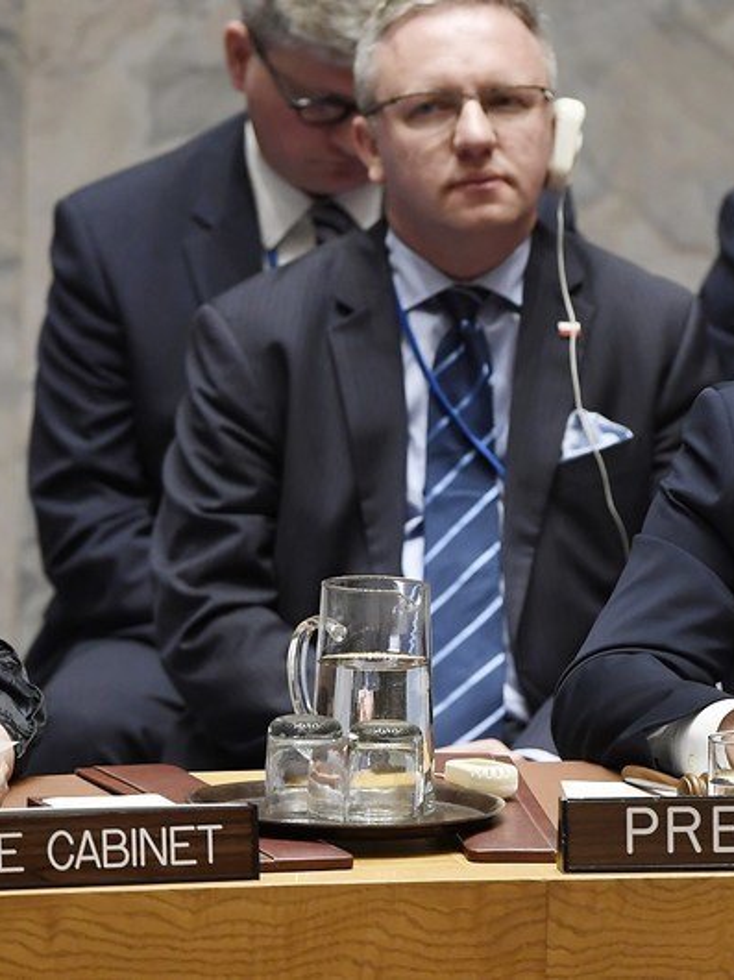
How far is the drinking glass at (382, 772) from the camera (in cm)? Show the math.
Endpoints: (387, 720), (387, 823)
True size ≈ 8.0 cm
Apparent size = 823 - 720 = 103 px
Focal length ≈ 10120 px
Distance = focal length · true size / apparent size = 10120 · 8.0 / 103 = 786.0 cm
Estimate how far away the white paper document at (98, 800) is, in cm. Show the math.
Endpoints: (37, 803), (170, 800)
True size ≈ 10.3 cm
Apparent size = √((170 - 37)² + (803 - 800)²) = 133 px
Distance = focal length · true size / apparent size = 10120 · 10.3 / 133 = 783.7 cm
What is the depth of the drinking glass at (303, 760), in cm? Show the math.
Endpoints: (303, 713), (303, 819)
True size ≈ 8.2 cm
Apparent size = 819 - 713 = 106 px
Distance = focal length · true size / apparent size = 10120 · 8.2 / 106 = 782.9 cm
